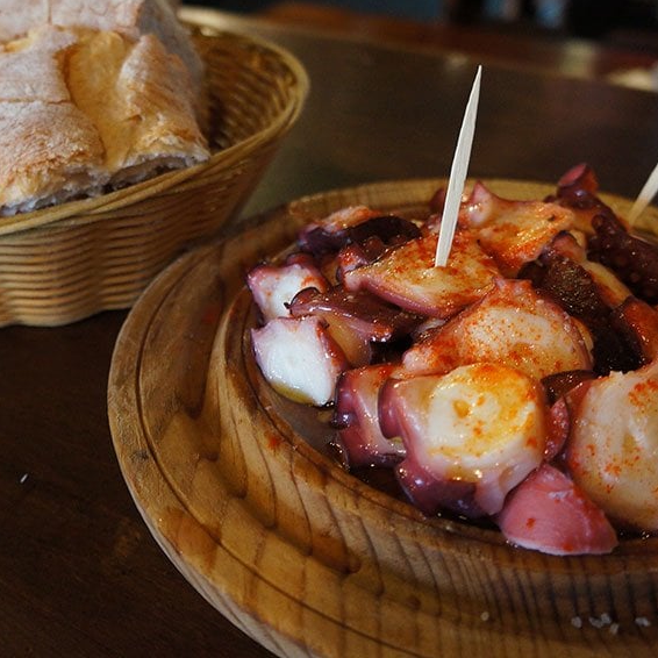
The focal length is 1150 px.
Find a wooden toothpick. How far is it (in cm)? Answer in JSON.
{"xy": [458, 174], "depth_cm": 30.6}
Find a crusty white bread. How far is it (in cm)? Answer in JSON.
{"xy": [65, 123], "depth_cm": 35.2}
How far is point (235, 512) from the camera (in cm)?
29.5
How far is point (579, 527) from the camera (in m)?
0.269
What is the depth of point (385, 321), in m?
0.308
